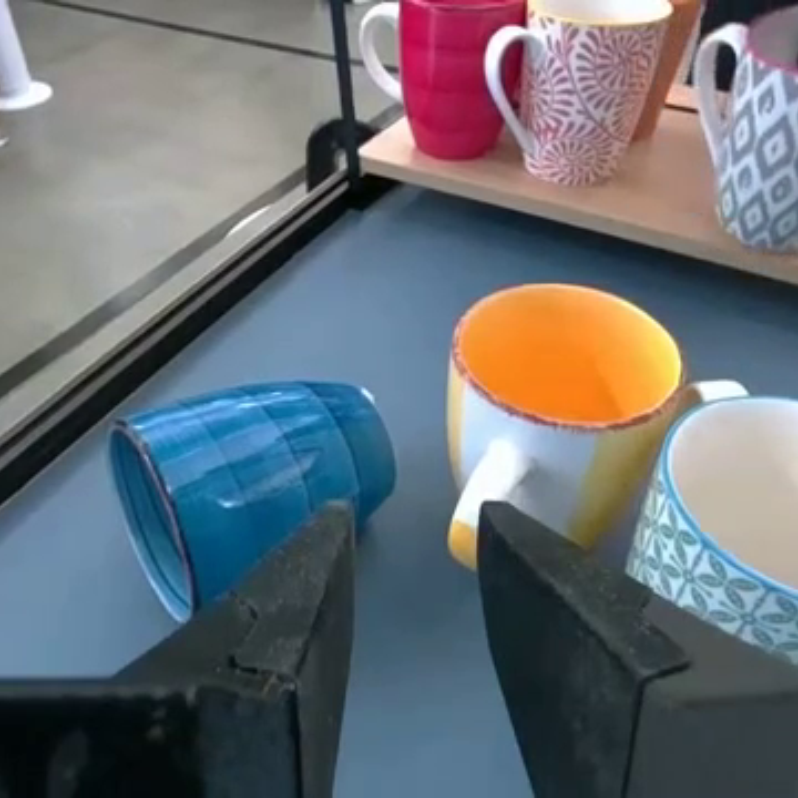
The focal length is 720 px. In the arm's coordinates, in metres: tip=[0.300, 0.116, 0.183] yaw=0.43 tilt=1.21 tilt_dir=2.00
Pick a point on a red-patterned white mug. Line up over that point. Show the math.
Red-patterned white mug: at (592, 94)
Spot straight below the gripper: below the picture
Error right in the picture ≈ 0.136 m
Error up in the picture ≈ 0.383 m
Picture right, in the arm's axes = (cos(yaw), sin(yaw)) = (cos(0.43), sin(0.43)) = (0.909, 0.417)
Picture up, in the arm's axes = (-sin(yaw), cos(yaw)) = (-0.417, 0.909)
Move = error right × picture right + error up × picture up = 0.136 × (0.909, 0.417) + 0.383 × (-0.417, 0.909) = (-0.036, 0.405) m
Target = tip + move = (0.300, 0.116) + (-0.036, 0.405) = (0.264, 0.521) m
Distance to move = √((-0.036)² + 0.405²) = 0.407 m
Already lined up (within 0.02 m)? 0.407 ≥ 0.02, so no
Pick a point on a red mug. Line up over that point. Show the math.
Red mug: at (446, 80)
Spot straight below the gripper: below the picture
Error right in the picture ≈ 0.052 m
Error up in the picture ≈ 0.433 m
Picture right, in the arm's axes = (cos(yaw), sin(yaw)) = (cos(0.43), sin(0.43)) = (0.909, 0.417)
Picture up, in the arm's axes = (-sin(yaw), cos(yaw)) = (-0.417, 0.909)
Move = error right × picture right + error up × picture up = 0.052 × (0.909, 0.417) + 0.433 × (-0.417, 0.909) = (-0.133, 0.415) m
Target = tip + move = (0.300, 0.116) + (-0.133, 0.415) = (0.167, 0.531) m
Distance to move = √((-0.133)² + 0.415²) = 0.436 m
Already lined up (within 0.02 m)? 0.436 ≥ 0.02, so no
